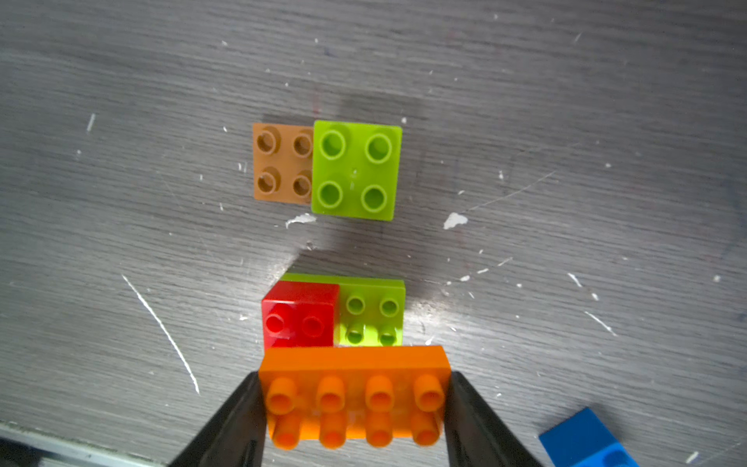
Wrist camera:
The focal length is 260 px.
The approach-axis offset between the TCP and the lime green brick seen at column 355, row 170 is 3.0 centimetres.
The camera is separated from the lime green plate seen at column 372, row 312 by 12.4 centimetres.
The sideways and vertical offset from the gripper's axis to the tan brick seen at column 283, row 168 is 3.6 centimetres to the left and 6.1 centimetres up.
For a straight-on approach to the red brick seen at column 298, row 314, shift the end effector 2.8 centimetres to the left and 1.1 centimetres up.
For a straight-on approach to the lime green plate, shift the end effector 0.3 centimetres to the right and 0.2 centimetres up.
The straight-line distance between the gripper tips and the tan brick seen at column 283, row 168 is 8.7 centimetres.
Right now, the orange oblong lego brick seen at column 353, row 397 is 0.9 centimetres from the gripper tips.
